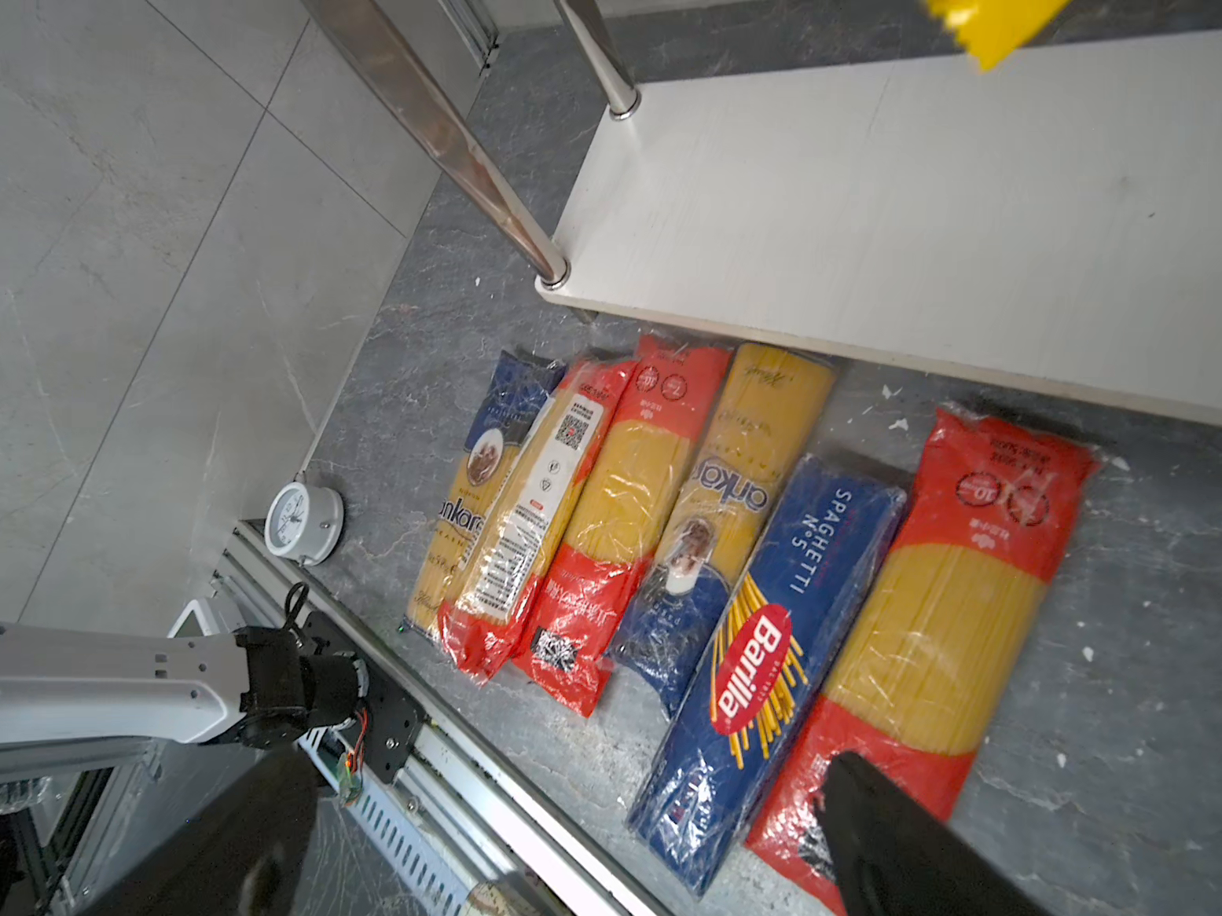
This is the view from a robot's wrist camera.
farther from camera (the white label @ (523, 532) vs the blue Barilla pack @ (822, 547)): white label
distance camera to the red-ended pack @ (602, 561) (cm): 42
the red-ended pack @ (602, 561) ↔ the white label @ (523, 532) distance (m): 0.07
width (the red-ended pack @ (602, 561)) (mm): 72
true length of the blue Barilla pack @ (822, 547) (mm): 259
